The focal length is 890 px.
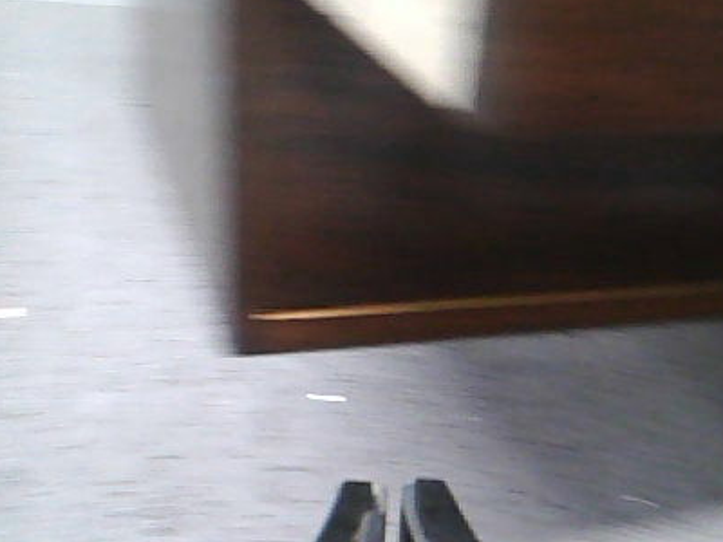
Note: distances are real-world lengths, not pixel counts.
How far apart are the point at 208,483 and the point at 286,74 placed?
4.31 inches

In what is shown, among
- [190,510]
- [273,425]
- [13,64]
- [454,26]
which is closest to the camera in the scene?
[454,26]

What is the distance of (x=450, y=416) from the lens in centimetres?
26.2

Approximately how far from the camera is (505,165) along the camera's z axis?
0.895ft

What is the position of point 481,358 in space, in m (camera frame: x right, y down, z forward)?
(0.040, 0.029, 0.291)

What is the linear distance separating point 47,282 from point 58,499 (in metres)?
0.111

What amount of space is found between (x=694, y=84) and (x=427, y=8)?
46 mm

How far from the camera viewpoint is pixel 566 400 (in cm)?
27.6

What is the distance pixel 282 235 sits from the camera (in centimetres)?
26.4

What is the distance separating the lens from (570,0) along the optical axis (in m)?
0.132

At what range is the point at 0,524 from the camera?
0.210m

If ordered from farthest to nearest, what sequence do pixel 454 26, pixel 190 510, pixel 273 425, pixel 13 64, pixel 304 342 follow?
pixel 13 64 → pixel 304 342 → pixel 273 425 → pixel 190 510 → pixel 454 26

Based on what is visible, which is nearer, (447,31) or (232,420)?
(447,31)

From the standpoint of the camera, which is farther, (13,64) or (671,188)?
(13,64)

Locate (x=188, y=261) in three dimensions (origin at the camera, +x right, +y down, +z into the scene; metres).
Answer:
(-0.064, -0.004, 0.334)

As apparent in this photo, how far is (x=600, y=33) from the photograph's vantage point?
0.443ft

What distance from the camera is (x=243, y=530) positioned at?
215 millimetres

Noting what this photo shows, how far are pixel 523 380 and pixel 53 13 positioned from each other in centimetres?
50.1

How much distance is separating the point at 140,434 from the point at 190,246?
0.378 feet

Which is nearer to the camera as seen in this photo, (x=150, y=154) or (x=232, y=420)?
(x=232, y=420)

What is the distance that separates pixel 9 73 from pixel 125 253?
0.773 feet

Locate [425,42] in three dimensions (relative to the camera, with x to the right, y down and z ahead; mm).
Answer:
(11, -39, 155)

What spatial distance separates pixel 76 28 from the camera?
618 mm
